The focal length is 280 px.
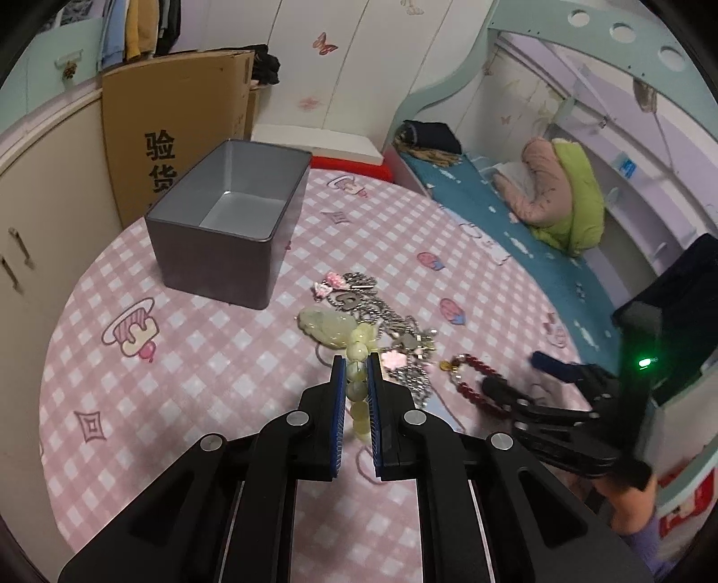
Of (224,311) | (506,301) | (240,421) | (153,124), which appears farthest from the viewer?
(153,124)

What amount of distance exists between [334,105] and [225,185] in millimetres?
1312

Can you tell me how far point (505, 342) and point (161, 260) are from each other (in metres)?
0.32

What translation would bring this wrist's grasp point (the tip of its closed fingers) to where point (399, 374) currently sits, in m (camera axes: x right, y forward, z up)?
(0.034, 0.069, -0.022)

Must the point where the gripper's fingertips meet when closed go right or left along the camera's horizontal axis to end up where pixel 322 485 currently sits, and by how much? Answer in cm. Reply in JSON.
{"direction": "left", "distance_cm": 1.9}

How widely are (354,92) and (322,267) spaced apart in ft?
4.63

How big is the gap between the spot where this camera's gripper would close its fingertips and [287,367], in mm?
67

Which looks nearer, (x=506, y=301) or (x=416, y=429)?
(x=416, y=429)

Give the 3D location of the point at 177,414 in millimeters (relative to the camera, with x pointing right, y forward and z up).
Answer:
(-110, 135, -72)

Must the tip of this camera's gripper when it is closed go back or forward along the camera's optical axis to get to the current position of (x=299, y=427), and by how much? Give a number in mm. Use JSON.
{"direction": "back", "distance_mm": 57}

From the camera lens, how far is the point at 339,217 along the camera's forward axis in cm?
29.6

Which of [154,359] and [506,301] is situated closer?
[154,359]

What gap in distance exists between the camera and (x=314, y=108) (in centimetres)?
120.8

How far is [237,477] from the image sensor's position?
0.205 ft

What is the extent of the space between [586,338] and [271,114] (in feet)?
5.94

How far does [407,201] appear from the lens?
14.28 inches

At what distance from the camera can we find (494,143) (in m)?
1.51

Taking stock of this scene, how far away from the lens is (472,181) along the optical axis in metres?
1.32

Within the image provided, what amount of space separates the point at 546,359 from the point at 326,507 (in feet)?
0.78

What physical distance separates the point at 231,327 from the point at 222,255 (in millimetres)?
55

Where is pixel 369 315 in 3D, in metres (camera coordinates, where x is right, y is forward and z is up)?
(0.013, 0.225, -0.013)

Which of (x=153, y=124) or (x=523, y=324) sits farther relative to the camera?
(x=153, y=124)

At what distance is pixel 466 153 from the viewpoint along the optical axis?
156.0 cm

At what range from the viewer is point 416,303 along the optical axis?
249 millimetres

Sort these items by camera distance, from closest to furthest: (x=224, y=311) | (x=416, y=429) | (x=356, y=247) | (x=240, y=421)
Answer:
(x=416, y=429) → (x=240, y=421) → (x=224, y=311) → (x=356, y=247)

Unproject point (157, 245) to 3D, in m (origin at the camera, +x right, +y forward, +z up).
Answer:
(-0.134, 0.152, 0.036)

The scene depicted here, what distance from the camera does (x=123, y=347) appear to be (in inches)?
5.70
